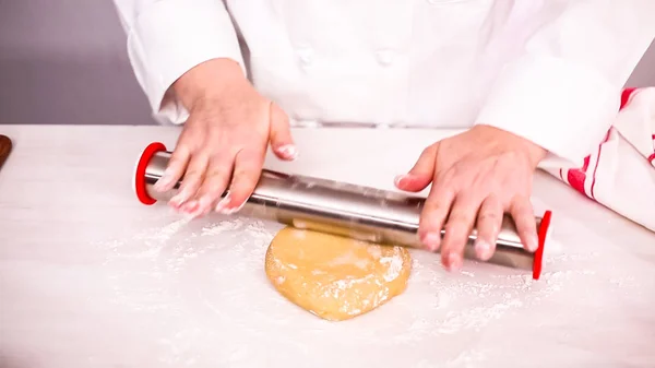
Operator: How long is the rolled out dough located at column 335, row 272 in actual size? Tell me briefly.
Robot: Estimated 14.2 centimetres.
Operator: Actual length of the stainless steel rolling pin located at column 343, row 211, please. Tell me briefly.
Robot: That's around 42.1 centimetres.
